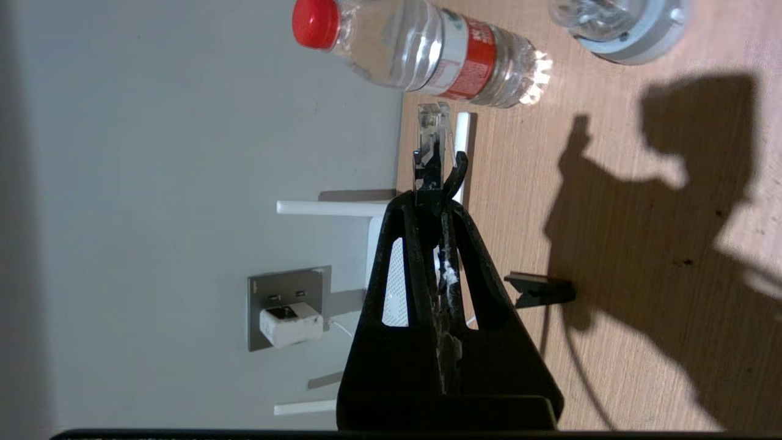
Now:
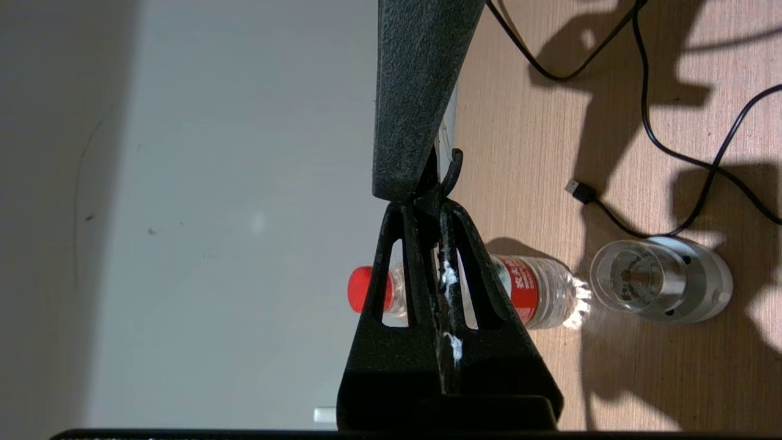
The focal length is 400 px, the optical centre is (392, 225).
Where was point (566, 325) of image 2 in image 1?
[523, 102]
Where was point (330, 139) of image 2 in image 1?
out of view
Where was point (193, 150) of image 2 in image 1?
out of view
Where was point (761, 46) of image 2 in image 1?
out of view
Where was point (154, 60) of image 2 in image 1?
out of view
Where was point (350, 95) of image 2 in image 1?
out of view
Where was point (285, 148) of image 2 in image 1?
out of view
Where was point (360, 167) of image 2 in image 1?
out of view
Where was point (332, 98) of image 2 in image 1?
out of view
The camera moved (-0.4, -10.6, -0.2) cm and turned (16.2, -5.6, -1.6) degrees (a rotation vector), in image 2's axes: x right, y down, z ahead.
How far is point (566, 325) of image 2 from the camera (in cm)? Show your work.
Match in image 1: (523, 102)
Lens distortion: small
With the camera's turn undone = (523, 102) rotated by (-16.2, 5.6, 1.6) degrees = (563, 221)
Disparity in y = 221 - 325 = -104 px
Pixels from centre = 221 - 225 = -4 px
Depth = (focal length * move down - pixels from centre * move ahead) / disparity = (400 * (-10.6) - (-4) * (-0.2)) / (-104) = (-4240 - 0.8) / (-104) = -4240.8 / (-104) = 40.8 cm
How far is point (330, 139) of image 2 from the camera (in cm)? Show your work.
Match in image 1: out of view, so can't triangulate
Depth ≈ 47.0 cm
